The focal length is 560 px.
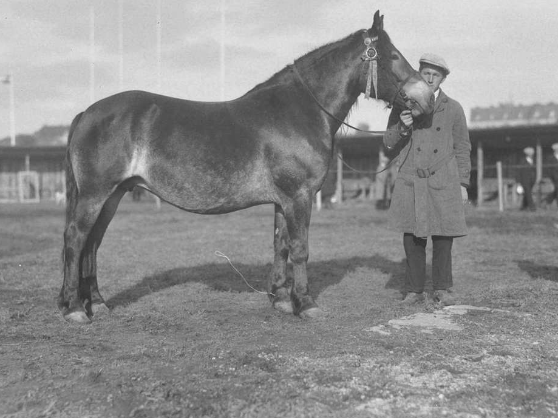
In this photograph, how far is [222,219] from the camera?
16892 millimetres

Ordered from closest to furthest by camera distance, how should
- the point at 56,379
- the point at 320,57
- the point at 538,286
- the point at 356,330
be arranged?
the point at 56,379 → the point at 356,330 → the point at 320,57 → the point at 538,286

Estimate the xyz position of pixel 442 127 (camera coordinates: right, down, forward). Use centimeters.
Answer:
(148, -74, 509)

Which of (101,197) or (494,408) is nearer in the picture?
(494,408)

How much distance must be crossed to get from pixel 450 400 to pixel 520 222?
41.9ft

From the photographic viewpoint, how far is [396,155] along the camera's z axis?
5.41 metres

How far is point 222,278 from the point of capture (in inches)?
274

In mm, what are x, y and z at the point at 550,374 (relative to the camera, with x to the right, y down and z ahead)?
(1525, 927, 3167)

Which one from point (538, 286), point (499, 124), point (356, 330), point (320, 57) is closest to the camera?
point (356, 330)

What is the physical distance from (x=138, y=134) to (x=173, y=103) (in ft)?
1.41

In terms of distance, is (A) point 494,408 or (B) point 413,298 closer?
(A) point 494,408

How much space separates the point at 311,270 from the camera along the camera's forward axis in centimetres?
747

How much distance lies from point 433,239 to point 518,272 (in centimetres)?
250

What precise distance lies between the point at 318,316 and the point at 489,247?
5.96 m

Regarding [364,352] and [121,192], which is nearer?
[364,352]

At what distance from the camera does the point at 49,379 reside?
10.5ft

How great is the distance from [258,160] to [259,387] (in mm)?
2247

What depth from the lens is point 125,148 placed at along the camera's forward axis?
4.71 m

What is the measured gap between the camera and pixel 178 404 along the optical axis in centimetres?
277

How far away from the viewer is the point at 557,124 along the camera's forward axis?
20457 millimetres

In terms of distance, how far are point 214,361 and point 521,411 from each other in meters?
1.73

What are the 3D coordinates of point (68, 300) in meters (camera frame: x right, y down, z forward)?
(-1.77, 0.77, 4.79)

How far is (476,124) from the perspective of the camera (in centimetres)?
5939
